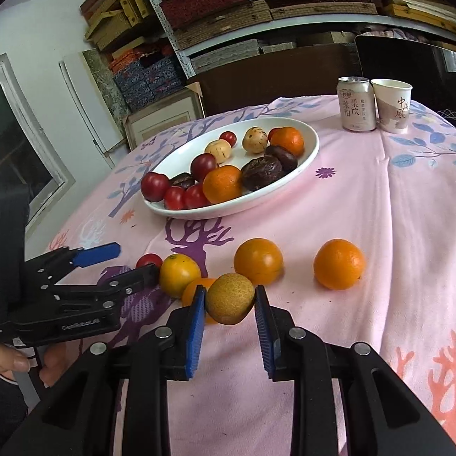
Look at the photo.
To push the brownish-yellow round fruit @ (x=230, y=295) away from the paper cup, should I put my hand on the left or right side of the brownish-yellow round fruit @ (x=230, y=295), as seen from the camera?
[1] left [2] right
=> 2
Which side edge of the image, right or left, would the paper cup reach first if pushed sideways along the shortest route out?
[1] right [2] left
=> 1
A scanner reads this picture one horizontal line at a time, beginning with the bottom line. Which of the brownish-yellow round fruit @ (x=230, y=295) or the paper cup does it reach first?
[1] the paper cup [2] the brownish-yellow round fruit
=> 2
